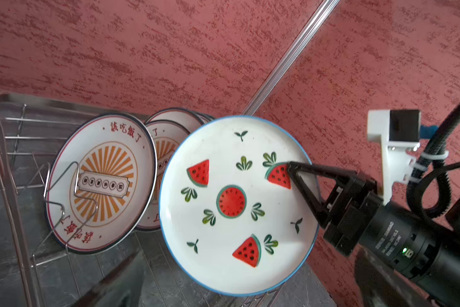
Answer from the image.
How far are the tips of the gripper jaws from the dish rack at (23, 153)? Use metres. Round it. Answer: Something like 0.45m.
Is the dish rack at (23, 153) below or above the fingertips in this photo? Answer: The dish rack at (23, 153) appears above the fingertips in the photo.
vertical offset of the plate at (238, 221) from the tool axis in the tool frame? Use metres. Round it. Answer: It's 0.12m down.
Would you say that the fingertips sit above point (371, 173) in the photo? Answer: No.
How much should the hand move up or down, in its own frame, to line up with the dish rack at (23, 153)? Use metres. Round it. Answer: The gripper should go 0.09m down.
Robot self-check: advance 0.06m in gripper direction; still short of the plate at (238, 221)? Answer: yes
